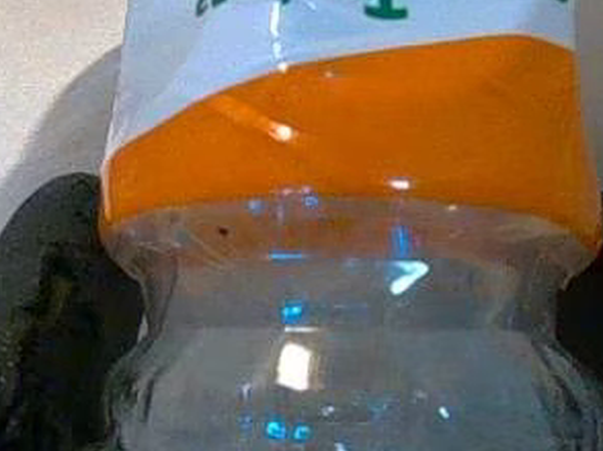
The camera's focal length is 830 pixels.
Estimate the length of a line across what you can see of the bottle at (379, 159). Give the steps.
Actual size ~ 4.2 cm
Edges: (107, 159), (589, 159)
Apparent size = 589 - 107 = 482 px
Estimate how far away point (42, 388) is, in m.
0.07
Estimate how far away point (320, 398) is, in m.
0.06
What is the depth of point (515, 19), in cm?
6.9
